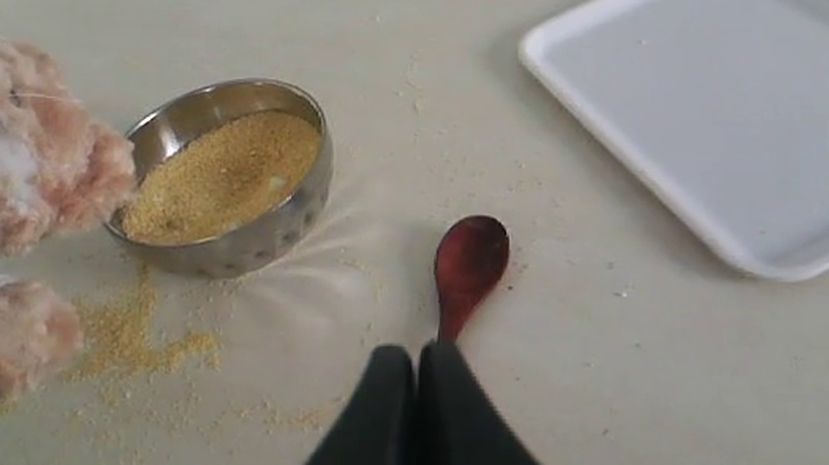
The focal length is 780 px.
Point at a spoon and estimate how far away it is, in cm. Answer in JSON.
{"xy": [472, 257], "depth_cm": 42.6}
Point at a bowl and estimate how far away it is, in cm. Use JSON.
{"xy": [242, 249], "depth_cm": 41.0}
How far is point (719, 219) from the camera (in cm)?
42.0
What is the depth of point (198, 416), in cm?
40.8
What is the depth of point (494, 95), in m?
0.530
